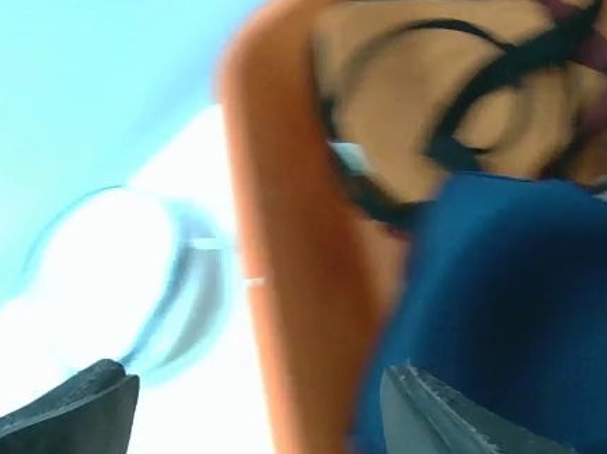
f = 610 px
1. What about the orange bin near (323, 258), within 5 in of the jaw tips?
no
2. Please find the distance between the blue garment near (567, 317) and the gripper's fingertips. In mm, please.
145
